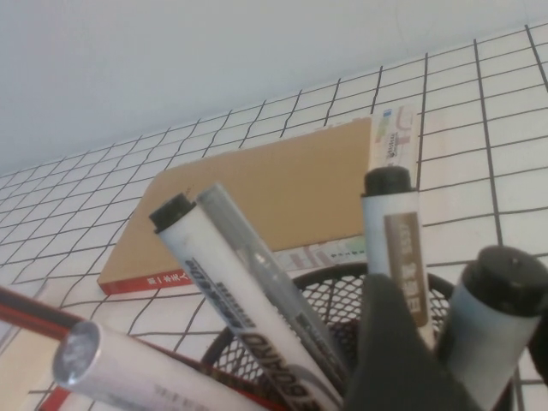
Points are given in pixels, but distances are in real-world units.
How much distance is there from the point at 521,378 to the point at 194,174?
33.0 centimetres

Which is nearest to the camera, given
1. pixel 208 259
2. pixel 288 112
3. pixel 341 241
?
pixel 208 259

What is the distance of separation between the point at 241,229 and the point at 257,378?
0.161ft

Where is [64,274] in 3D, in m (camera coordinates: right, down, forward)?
(-0.186, 0.058, 0.478)

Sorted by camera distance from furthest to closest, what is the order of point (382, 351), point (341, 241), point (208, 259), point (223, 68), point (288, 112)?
point (223, 68), point (288, 112), point (341, 241), point (208, 259), point (382, 351)

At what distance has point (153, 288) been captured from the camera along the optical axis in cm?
39.5

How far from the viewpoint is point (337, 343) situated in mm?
174

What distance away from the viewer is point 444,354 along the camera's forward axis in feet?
0.340

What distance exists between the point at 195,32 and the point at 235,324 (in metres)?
0.521

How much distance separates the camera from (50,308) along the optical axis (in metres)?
0.124

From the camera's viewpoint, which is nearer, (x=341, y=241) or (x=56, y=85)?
(x=341, y=241)

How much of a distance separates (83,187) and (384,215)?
57.6 cm

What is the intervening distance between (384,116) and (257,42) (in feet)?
0.741

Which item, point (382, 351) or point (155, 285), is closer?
point (382, 351)

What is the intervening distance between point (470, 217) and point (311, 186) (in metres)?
0.114

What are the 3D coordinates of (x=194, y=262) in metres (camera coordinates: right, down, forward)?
(-0.021, 0.015, 0.153)

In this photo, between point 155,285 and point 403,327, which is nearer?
point 403,327

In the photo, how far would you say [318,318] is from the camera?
172 mm

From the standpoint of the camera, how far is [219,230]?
160 mm

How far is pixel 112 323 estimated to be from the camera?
0.380 meters

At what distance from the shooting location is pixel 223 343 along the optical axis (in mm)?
170

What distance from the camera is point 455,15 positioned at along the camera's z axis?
0.528 meters

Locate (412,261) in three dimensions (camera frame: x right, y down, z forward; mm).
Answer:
(40, 14, 144)
